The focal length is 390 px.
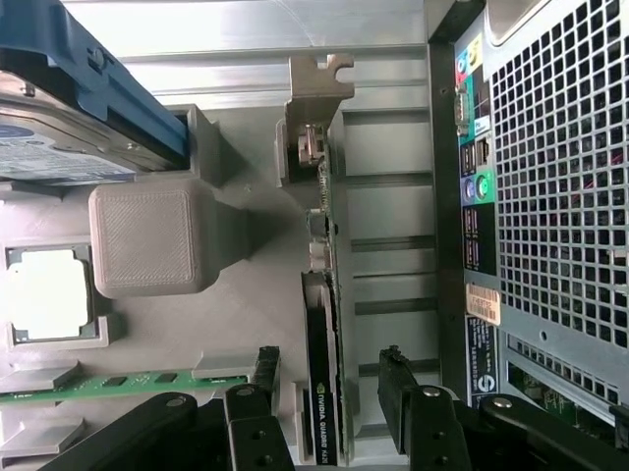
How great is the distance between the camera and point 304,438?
20.4cm

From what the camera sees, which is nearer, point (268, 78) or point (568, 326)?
point (568, 326)

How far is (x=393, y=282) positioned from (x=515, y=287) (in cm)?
8.1

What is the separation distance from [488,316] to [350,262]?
8.3 cm

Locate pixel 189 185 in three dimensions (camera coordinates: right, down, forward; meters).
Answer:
(-0.031, -0.013, 0.095)

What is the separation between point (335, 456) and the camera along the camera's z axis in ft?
0.539

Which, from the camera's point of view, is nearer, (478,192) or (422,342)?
(478,192)

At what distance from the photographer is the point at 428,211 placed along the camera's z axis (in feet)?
0.796

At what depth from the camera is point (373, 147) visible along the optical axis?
0.792 ft

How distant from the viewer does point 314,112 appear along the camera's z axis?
0.435 feet

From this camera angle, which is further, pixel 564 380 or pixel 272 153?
pixel 272 153

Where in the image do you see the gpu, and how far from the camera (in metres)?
(321,304), 0.161 metres

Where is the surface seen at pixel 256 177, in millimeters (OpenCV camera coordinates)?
(-35, -38, 235)

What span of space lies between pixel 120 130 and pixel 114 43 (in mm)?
147

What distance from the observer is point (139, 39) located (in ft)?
0.773

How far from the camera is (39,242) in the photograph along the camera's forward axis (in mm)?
219

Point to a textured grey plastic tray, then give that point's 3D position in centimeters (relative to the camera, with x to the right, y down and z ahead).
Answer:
(147, 235), at (-4.0, -0.1, 9.4)

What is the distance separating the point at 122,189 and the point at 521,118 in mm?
159

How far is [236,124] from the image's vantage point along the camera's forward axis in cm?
23.4
